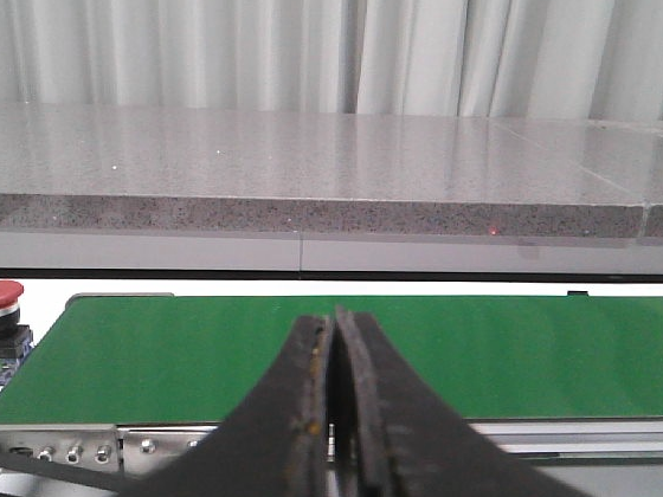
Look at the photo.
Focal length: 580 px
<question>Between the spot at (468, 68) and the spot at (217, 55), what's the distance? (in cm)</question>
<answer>That's roughly 45.0 cm.</answer>
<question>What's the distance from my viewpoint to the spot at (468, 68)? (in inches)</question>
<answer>Approximately 40.9 in.</answer>
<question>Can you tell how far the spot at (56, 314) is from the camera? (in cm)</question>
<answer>About 56.0 cm.</answer>
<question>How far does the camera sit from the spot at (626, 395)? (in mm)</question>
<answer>About 350 mm.</answer>
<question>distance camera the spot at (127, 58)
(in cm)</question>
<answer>100.5 cm.</answer>
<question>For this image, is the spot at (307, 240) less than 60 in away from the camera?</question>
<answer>yes</answer>
